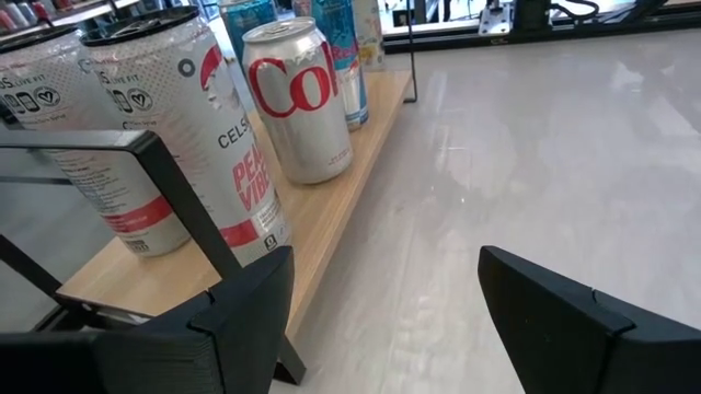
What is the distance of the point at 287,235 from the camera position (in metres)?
0.251

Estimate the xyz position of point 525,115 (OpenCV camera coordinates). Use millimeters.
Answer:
(209, -104, 430)

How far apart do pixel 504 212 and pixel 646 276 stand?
0.356ft

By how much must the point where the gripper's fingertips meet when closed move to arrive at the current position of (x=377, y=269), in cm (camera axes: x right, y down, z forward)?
(0.9, 3.8, 18.4)

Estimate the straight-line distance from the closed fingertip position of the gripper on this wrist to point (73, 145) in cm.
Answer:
11.5

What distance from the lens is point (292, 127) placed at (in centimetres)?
27.4

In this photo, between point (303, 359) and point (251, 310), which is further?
point (303, 359)

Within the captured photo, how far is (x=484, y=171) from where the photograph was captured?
365 mm

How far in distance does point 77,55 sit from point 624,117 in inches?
19.55

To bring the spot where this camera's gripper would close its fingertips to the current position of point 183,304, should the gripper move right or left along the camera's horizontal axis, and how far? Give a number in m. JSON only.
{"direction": "left", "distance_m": 0.043}

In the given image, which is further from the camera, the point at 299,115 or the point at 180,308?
the point at 299,115

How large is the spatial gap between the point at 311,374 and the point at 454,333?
0.100 m

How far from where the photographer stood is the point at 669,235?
10.52 inches

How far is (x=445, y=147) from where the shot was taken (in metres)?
0.411

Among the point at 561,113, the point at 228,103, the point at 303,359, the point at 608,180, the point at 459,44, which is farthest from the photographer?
the point at 459,44

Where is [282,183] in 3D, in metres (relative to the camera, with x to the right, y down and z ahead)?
(-0.065, -0.016, 0.321)

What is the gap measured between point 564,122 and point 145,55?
1.375ft

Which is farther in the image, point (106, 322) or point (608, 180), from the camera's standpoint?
point (608, 180)

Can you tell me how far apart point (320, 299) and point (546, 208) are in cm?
21.1

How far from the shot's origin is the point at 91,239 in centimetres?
168.7

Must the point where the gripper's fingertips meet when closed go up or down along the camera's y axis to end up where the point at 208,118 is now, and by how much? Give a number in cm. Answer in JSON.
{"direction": "up", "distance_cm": 6.1}

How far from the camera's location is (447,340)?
238mm

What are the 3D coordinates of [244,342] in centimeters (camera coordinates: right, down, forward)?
(-2.2, 2.8, 7.1)

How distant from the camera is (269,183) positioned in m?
0.231

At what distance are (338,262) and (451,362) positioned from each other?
4.79 inches

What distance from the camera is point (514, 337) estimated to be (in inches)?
3.43

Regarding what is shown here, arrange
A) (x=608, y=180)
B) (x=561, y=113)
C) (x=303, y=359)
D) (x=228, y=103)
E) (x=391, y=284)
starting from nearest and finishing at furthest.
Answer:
(x=228, y=103) < (x=303, y=359) < (x=391, y=284) < (x=608, y=180) < (x=561, y=113)
